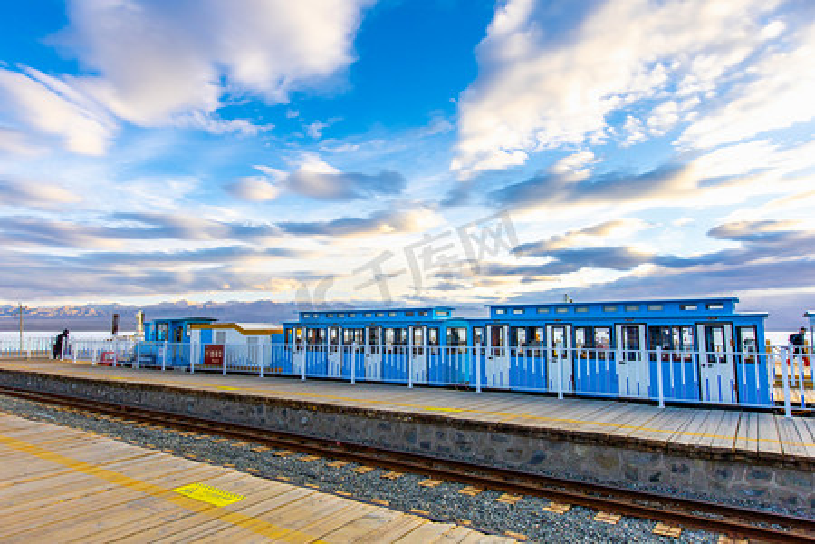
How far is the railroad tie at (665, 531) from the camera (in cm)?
614.1
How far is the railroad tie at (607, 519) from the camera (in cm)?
654.5
